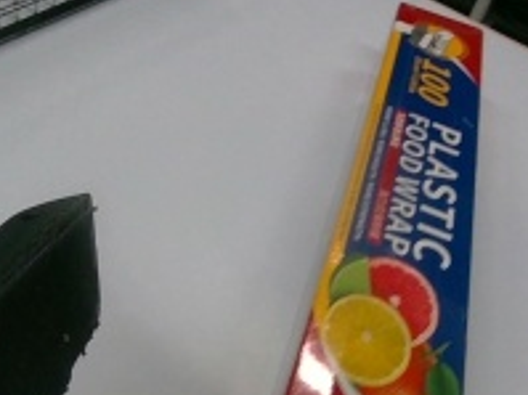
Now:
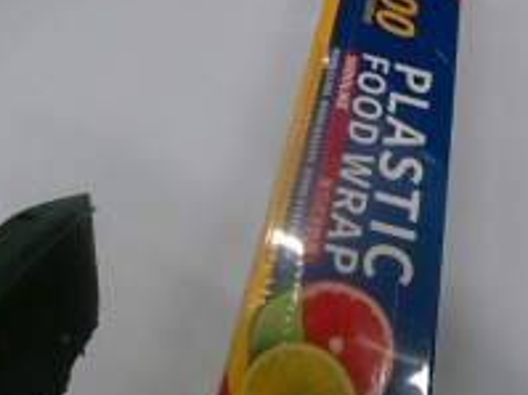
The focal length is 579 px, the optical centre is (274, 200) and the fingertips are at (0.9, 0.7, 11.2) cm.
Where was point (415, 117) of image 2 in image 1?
[449, 161]
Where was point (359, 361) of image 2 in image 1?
[412, 314]
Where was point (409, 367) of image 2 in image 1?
[450, 323]
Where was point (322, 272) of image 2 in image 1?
[383, 251]
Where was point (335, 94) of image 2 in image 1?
[389, 136]
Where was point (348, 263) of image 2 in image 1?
[402, 248]
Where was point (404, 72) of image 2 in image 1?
[440, 129]
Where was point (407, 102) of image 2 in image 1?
[442, 149]
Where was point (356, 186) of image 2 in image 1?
[407, 199]
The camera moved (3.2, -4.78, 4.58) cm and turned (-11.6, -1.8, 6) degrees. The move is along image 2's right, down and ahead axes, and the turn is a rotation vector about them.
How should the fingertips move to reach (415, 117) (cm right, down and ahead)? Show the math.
Same point in image 1: (449, 161)
Lens distortion: small
With the camera's turn undone = (449, 161) rotated by (11.6, 1.8, -6) degrees = (465, 19)
Shift in y = 19 - 117 = -98 px
Pixels from centre = 19 - 200 = -181 px
Depth = (focal length * move down - pixels from centre * move ahead) / shift = (579 * (-4.78) - (-181) * 4.58) / (-98) = (-2767.62 - (-828.98)) / (-98) = -1938.64 / (-98) = 19.8 cm
Right of the camera = (x - centre x) * depth / focal length = (415 - 274) * 19.8 / 579 = 4.8 cm
Down from the camera = (y - centre y) * depth / focal length = (117 - 200) * 19.8 / 579 = -2.8 cm
Offset = (right, down, depth) - fingertips = (4.8, -2.8, 19.8) - (0.9, 0.7, 11.2) = (3.9, -3.5, 8.6) cm
If I closed now, would that point be between the fingertips? no
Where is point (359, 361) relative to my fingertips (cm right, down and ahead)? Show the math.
Same point in image 1: (412, 314)
Lens distortion: small
With the camera's turn undone = (412, 314) rotated by (11.6, 1.8, -6) degrees = (434, 180)
Shift in y = 180 - 361 = -181 px
Pixels from centre = 180 - 200 = -20 px
Depth = (focal length * move down - pixels from centre * move ahead) / shift = (579 * (-4.78) - (-20) * 4.58) / (-181) = (-2767.62 - (-91.6)) / (-181) = -2676.02 / (-181) = 14.8 cm
Right of the camera = (x - centre x) * depth / focal length = (359 - 274) * 14.8 / 579 = 2.2 cm
Down from the camera = (y - centre y) * depth / focal length = (361 - 200) * 14.8 / 579 = 4.1 cm
Offset = (right, down, depth) - fingertips = (2.2, 4.1, 14.8) - (0.9, 0.7, 11.2) = (1.3, 3.4, 3.6) cm
If I closed now, would that point be between the fingertips? no
